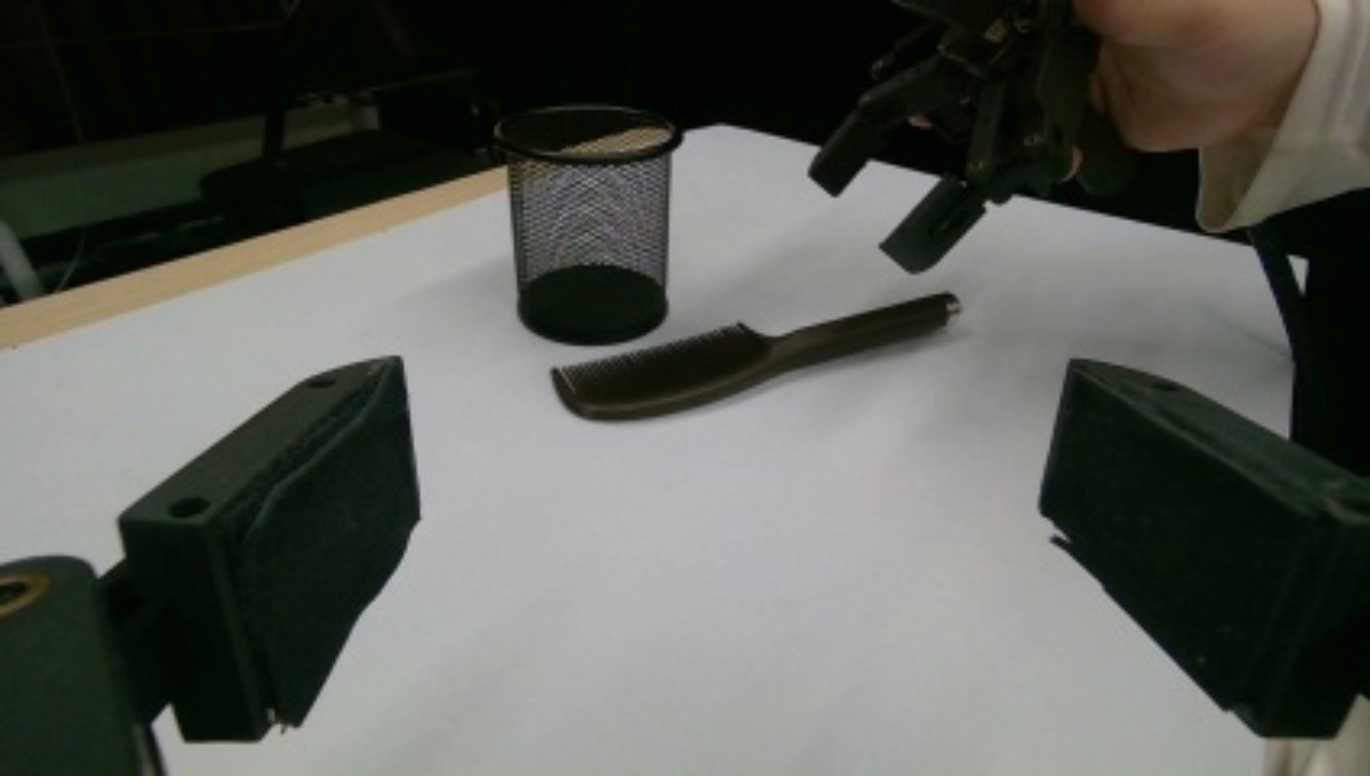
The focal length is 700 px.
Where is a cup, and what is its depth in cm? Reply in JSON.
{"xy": [576, 308], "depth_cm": 35.2}
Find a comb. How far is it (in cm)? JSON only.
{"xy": [686, 373], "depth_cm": 33.6}
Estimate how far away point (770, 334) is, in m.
0.383
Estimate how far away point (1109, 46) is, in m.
0.294
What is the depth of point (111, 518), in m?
0.252
